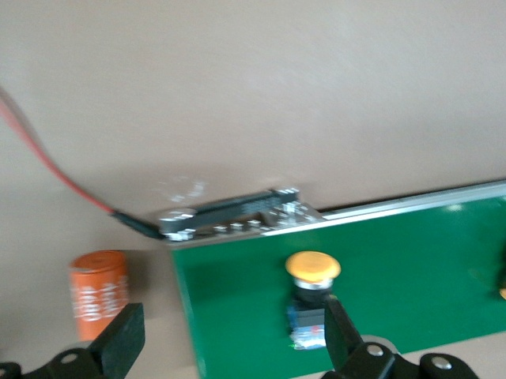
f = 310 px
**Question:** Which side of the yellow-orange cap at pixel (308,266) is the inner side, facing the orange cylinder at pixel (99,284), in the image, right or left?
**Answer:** Left

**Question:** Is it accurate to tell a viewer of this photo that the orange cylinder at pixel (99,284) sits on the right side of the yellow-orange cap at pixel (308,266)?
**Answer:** No

